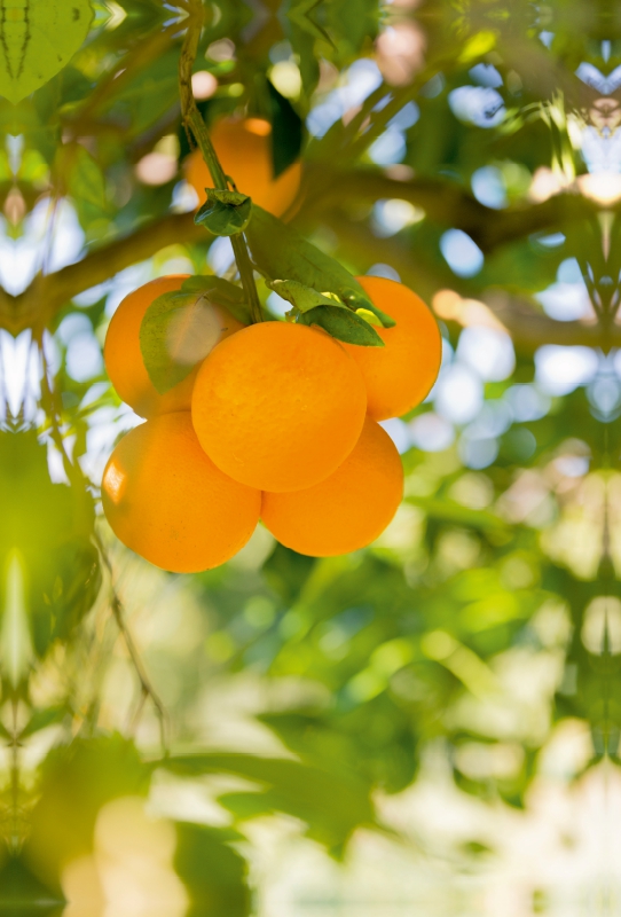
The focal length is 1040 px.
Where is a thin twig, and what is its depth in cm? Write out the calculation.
Location: (135, 659)
Opposite edges: (96, 535), (167, 753)
Apparent span = √((167 − 96)² + (753 − 535)²) = 229 px
Physical span ≈ 11.6 cm
Depth = focal length × physical span ÷ apparent span = 1040 × 11.6 ÷ 229 = 52.7 cm
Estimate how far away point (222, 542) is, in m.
0.458
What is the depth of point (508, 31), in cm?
71.8
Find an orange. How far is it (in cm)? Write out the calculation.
Location: (277, 406)
Opposite edges: (193, 420), (364, 394)
Apparent span = √((364 − 193)² + (420 − 394)²) = 173 px
Physical span ≈ 6.9 cm
Depth = focal length × physical span ÷ apparent span = 1040 × 6.9 ÷ 173 = 41.5 cm
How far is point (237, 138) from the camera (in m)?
0.581
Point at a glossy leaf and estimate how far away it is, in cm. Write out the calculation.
Location: (343, 326)
Opposite edges: (305, 312), (383, 342)
Apparent span = √((383 − 305)² + (342 − 312)²) = 84 px
Physical span ≈ 3.3 cm
Depth = focal length × physical span ÷ apparent span = 1040 × 3.3 ÷ 84 = 40.9 cm
